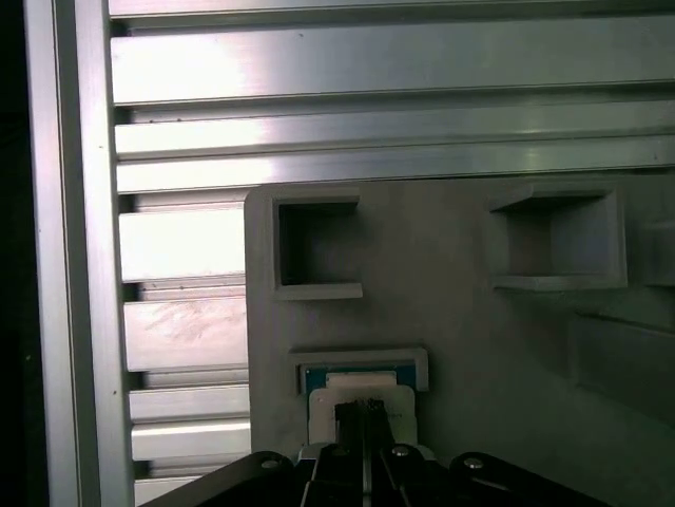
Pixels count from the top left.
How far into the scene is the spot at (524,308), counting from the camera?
18.5 centimetres.
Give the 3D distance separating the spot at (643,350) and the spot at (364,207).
11.6 centimetres.
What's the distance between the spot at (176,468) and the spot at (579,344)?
18.7 centimetres.
